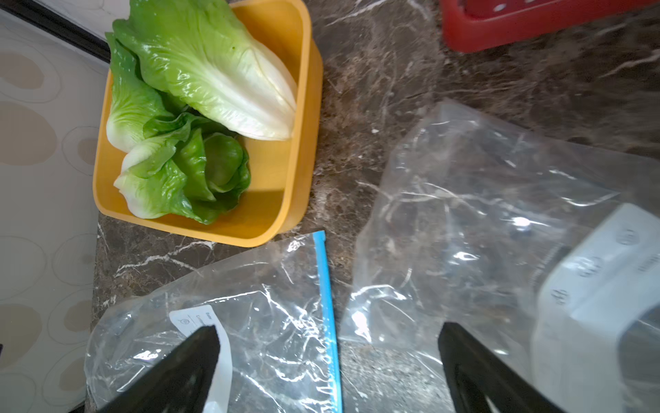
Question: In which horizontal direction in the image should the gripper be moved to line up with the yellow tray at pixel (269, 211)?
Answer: left

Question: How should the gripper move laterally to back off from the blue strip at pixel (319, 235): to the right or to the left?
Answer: right

